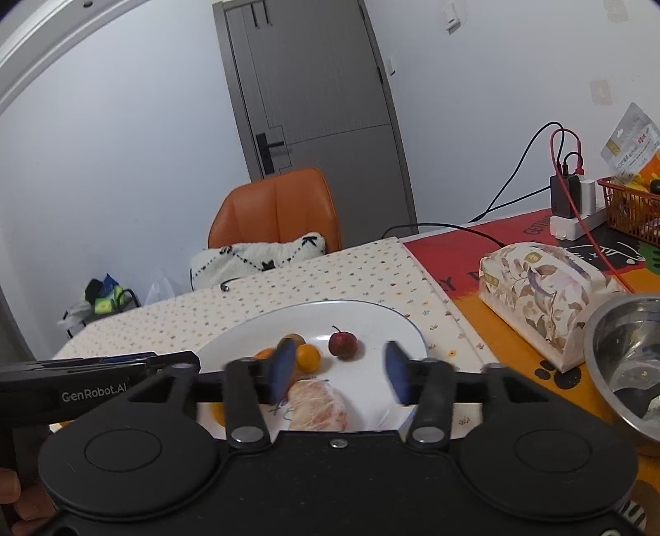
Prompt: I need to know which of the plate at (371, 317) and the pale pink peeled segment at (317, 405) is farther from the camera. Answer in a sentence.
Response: For the plate at (371, 317) versus the pale pink peeled segment at (317, 405), the deeper object is the plate.

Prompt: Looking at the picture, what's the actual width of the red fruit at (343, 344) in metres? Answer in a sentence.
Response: Width-wise, the red fruit at (343, 344) comes in at 0.026 metres.

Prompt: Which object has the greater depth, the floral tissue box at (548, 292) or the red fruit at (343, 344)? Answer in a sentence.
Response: Between the floral tissue box at (548, 292) and the red fruit at (343, 344), the object deeper in the scene is the red fruit.

